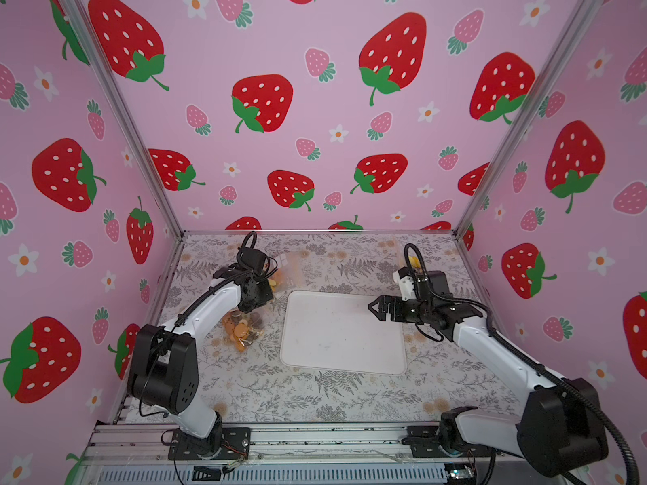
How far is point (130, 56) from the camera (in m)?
0.782
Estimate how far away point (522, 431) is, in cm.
44.9
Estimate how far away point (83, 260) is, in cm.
74.3
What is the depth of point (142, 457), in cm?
73.6
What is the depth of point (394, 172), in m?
1.068
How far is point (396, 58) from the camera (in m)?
0.791
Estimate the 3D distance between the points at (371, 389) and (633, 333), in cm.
58.4
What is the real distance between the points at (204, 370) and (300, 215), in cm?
67.1
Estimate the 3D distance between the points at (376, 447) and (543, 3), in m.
1.163
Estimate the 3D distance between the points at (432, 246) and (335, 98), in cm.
68.4
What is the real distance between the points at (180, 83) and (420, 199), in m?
0.904
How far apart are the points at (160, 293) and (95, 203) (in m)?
0.427
